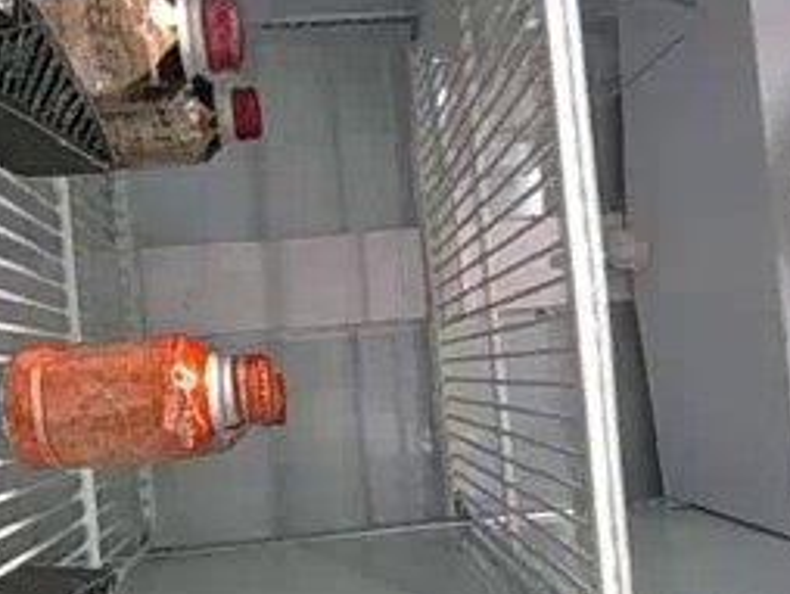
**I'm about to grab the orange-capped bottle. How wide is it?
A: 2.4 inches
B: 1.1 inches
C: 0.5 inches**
A

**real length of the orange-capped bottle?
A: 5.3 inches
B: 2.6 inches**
A

